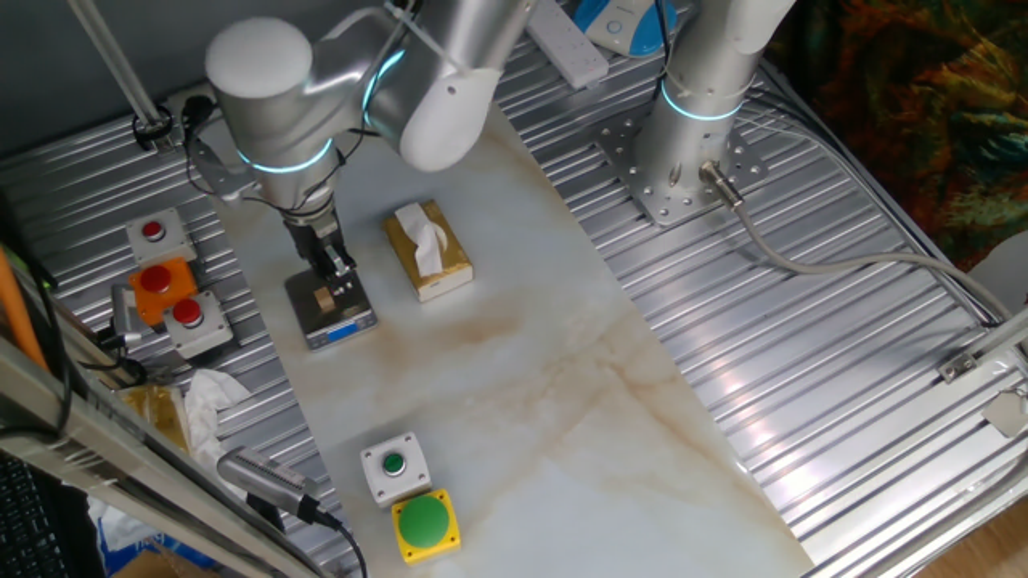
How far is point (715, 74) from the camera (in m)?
1.005
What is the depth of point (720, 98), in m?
1.046
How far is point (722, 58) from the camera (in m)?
0.979
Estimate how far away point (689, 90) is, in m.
1.046
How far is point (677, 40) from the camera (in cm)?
102.5
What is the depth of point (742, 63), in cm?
99.2
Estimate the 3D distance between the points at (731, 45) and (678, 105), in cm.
13.8
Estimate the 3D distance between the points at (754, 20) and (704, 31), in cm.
7.3
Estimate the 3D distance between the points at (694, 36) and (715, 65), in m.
0.048
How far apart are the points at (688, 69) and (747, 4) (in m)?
0.151
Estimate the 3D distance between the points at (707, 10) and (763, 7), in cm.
7.3
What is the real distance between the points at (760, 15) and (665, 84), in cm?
19.9
